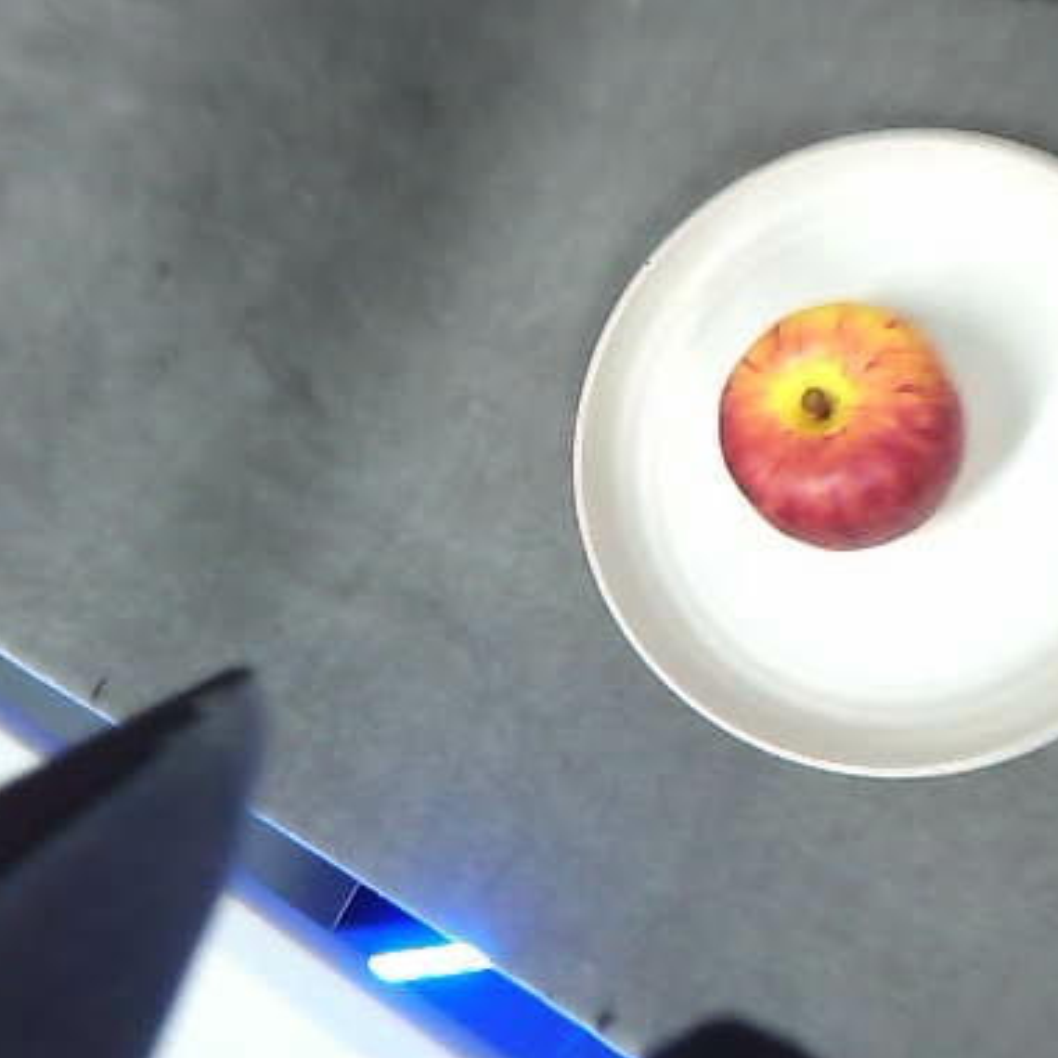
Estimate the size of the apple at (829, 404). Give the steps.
Physical size ≈ 7.1 cm
Edge pixels: (789, 315), (890, 538)
Apparent size = √((890 − 789)² + (538 − 315)²) = 245 px
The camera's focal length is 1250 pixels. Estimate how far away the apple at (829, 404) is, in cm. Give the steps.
Depth = focal length × physical size / apparent size = 1250 × 7.1 / 245 = 36.2 cm
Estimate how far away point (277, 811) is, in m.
0.434
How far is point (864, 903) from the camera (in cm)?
38.7
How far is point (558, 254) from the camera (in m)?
0.455
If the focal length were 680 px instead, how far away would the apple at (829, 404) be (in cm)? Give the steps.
Depth = focal length × physical size / apparent size = 680 × 7.1 / 245 = 19.7 cm
